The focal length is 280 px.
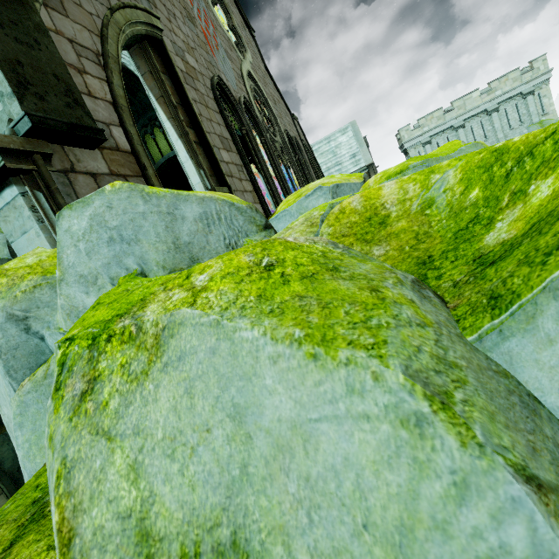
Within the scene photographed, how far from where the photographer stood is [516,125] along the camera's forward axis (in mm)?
29312

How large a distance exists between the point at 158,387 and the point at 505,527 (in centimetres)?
88

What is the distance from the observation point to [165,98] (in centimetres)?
683

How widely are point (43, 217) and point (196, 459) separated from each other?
3521mm

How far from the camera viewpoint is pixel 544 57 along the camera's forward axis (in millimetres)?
27141

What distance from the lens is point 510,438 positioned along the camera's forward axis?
1.95 ft

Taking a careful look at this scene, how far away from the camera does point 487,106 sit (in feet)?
96.3

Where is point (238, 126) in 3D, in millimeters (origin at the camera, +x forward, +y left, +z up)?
(10594, 1539, 5810)

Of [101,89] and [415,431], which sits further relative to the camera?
[101,89]

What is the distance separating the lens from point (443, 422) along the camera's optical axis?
0.58 meters

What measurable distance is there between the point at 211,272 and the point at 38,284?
249 cm

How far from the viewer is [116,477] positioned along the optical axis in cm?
81

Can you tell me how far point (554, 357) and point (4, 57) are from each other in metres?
4.91

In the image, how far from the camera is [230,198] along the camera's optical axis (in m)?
2.92

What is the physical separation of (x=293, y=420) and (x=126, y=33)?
7.83m

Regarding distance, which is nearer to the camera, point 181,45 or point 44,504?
point 44,504

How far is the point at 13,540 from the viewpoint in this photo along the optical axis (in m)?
1.38

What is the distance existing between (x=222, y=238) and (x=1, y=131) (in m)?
2.88

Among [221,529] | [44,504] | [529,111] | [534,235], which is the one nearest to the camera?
[221,529]

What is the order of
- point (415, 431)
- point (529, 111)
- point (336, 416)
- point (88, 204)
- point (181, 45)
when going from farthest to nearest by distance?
point (529, 111) → point (181, 45) → point (88, 204) → point (336, 416) → point (415, 431)

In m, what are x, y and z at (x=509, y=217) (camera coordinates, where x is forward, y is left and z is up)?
(1.13, -0.93, 0.25)

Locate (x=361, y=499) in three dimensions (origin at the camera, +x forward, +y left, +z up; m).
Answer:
(0.60, -0.18, -0.47)

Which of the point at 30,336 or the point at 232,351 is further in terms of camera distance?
the point at 30,336
